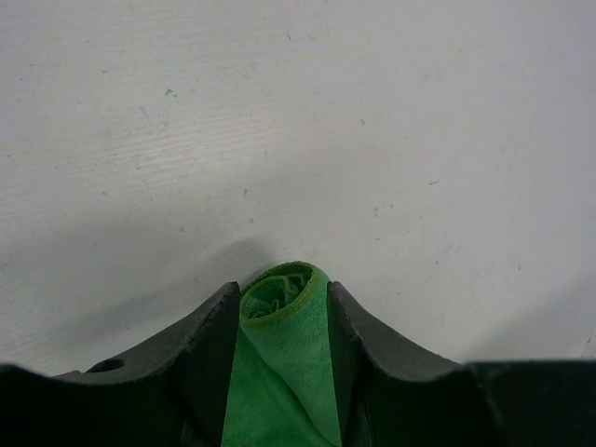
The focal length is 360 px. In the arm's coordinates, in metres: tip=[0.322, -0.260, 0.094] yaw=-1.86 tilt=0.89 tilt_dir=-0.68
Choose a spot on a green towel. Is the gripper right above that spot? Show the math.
Green towel: pixel (282, 391)
Spot straight below the gripper: (230, 261)
Error right in the image ≈ 0.029 m
Error up in the image ≈ -0.081 m
Image right, in the arm's axes = (cos(yaw), sin(yaw)) = (cos(-1.86), sin(-1.86)) = (-0.285, -0.958)
Image up, in the arm's axes = (-sin(yaw), cos(yaw)) = (0.958, -0.285)
Move = error right × image right + error up × image up = 0.029 × (-0.285, -0.958) + (-0.081) × (0.958, -0.285) = (-0.086, -0.005) m
Goal = tip + move = (0.322, -0.260) + (-0.086, -0.005) = (0.236, -0.265) m
Length of the move = √((-0.086)² + (-0.005)²) = 0.086 m
Lined up (within 0.02 m)? 0.086 ≥ 0.02, so no
